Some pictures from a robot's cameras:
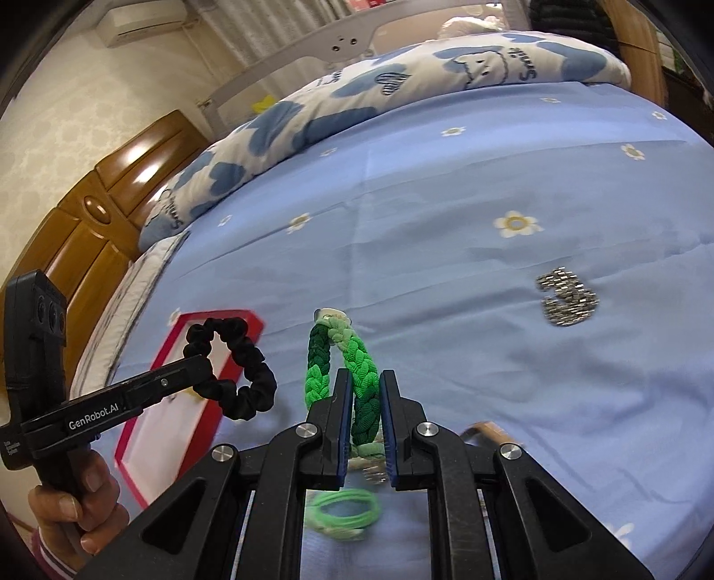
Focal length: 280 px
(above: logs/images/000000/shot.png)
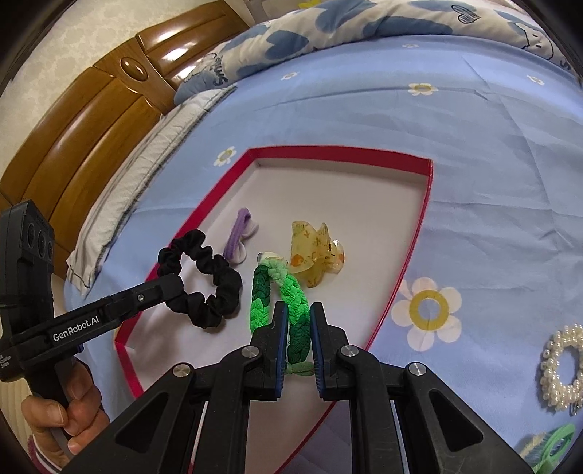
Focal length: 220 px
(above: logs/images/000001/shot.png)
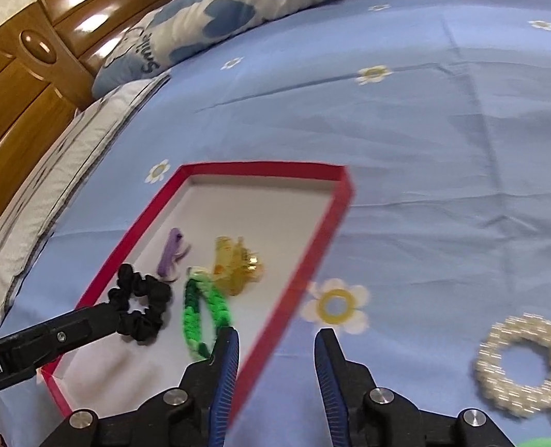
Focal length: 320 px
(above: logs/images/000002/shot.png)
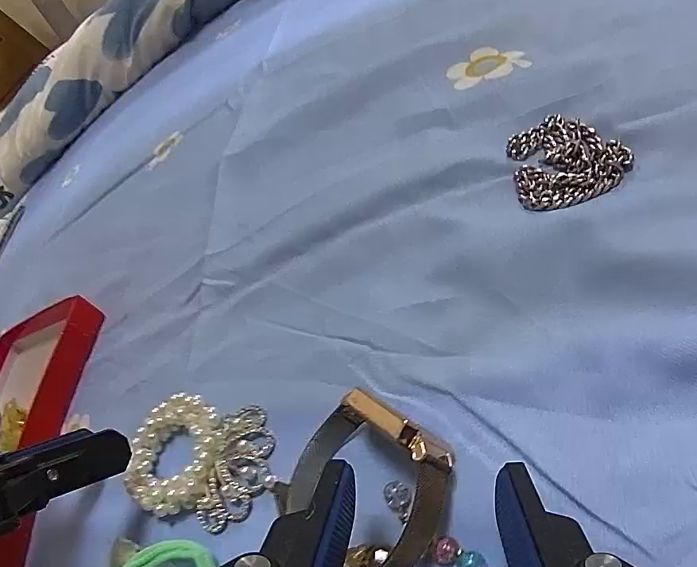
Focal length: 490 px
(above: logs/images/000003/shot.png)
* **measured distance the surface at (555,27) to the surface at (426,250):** 17.7 cm
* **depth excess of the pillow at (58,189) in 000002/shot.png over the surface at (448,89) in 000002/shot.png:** 27.2 cm
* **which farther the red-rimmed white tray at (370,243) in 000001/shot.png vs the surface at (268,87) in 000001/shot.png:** The surface at (268,87) in 000001/shot.png
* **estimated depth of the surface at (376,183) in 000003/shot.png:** 23.8 cm
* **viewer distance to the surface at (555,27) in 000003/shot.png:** 24.8 cm
